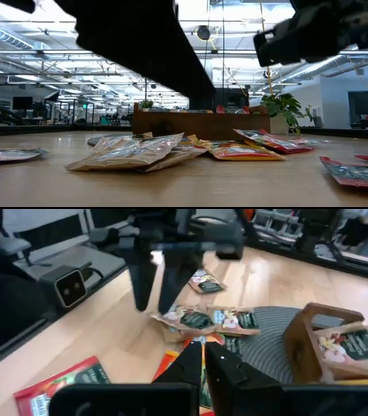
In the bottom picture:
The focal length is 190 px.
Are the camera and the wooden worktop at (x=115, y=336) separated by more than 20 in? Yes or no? no
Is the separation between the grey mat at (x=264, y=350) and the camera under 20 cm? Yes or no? no
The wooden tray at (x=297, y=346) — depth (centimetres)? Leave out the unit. 23.3
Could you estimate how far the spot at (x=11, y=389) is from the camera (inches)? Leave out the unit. 7.0
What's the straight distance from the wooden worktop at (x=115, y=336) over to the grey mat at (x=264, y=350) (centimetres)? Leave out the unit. 20.0
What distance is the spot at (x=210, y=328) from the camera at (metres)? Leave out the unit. 0.263
